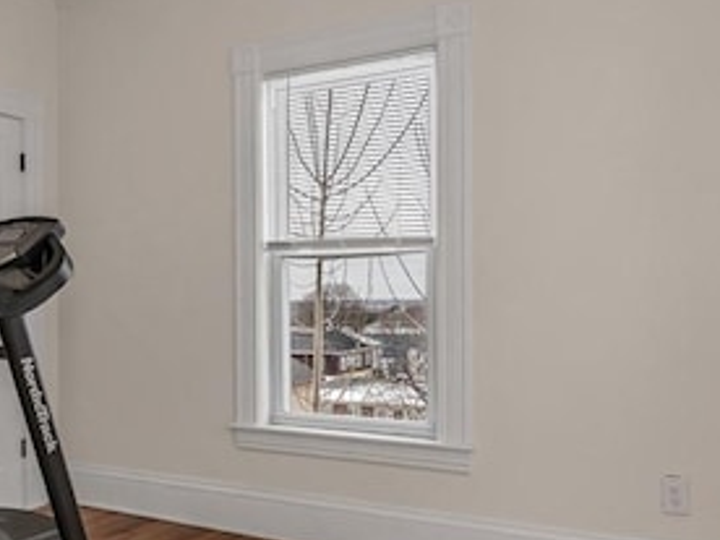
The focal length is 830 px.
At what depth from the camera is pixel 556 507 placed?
3084 millimetres

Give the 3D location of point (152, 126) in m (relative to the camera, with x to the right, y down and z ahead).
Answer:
(-1.02, -0.69, 4.00)

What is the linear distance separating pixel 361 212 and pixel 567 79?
96 centimetres

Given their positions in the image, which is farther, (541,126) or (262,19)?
(262,19)

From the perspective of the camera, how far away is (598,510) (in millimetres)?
3025

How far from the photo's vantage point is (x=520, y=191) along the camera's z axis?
10.5 feet

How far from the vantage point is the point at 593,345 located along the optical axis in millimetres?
3056

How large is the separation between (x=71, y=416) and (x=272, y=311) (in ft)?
4.26

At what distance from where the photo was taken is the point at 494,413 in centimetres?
319

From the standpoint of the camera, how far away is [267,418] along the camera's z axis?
12.1 ft

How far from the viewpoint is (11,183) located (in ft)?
13.1

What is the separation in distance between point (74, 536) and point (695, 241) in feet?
7.63

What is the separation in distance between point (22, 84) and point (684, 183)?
3.06 metres

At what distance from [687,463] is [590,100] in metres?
1.29

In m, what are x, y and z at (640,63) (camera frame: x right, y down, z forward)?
(0.94, -0.70, 3.04)

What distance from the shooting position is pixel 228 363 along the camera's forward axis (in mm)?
3752

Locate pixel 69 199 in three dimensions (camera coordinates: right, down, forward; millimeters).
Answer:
(-1516, -366, 4210)

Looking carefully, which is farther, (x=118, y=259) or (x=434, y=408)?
(x=118, y=259)

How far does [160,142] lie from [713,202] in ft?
7.87

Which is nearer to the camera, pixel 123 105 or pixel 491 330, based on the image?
pixel 491 330

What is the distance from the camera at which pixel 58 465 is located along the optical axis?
2.80m
